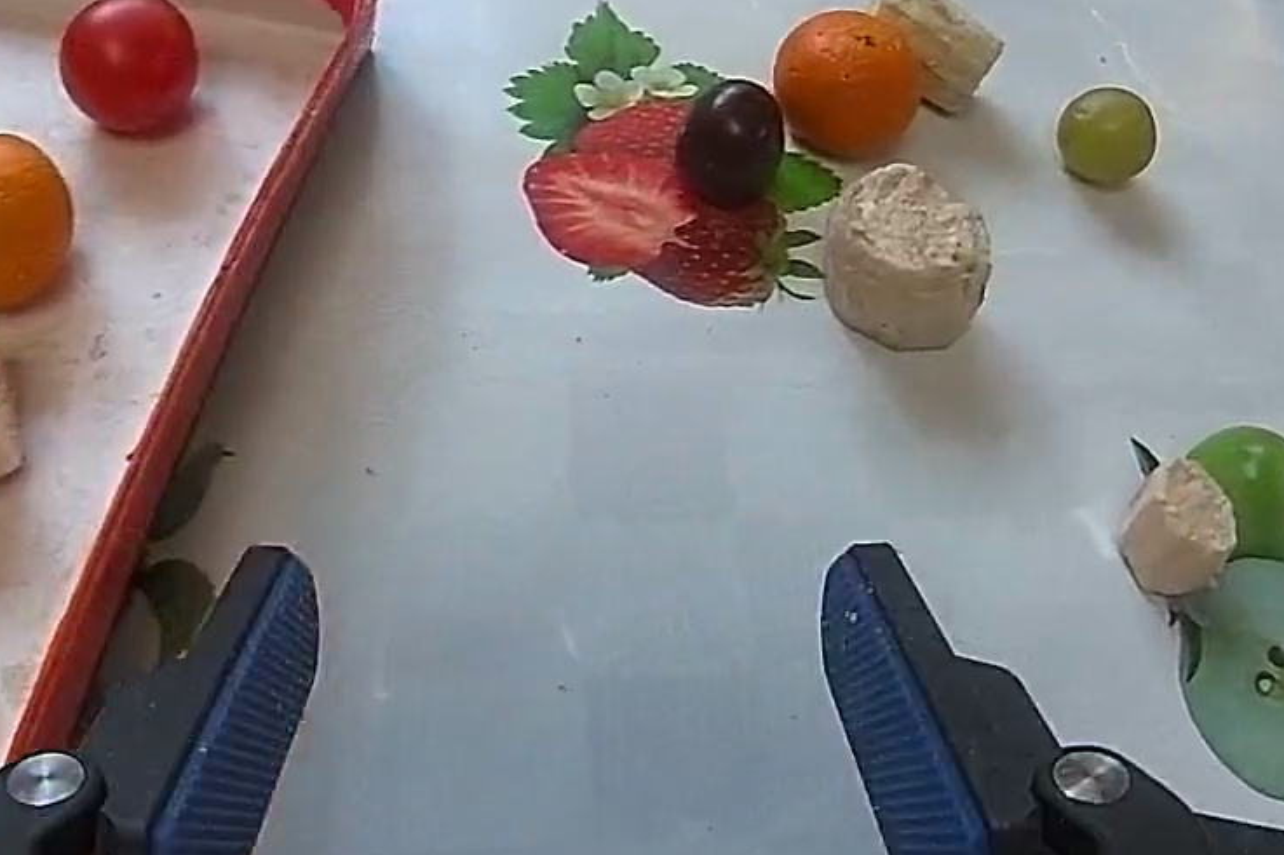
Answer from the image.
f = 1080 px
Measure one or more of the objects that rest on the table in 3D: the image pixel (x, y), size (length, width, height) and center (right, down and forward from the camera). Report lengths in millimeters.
- dark purple grape: [730, 145], [22, 17, 23], [19, -61, 234] mm

